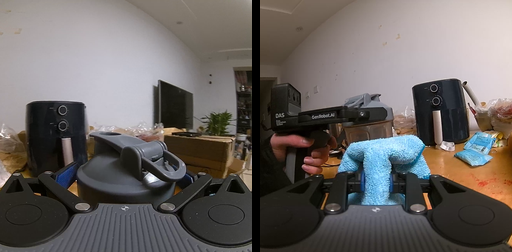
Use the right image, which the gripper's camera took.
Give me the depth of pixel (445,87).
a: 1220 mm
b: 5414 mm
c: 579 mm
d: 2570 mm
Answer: c
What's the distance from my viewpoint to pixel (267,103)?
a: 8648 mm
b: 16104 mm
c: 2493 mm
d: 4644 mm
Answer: c
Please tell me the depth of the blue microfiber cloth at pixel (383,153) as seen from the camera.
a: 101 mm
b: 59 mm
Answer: a
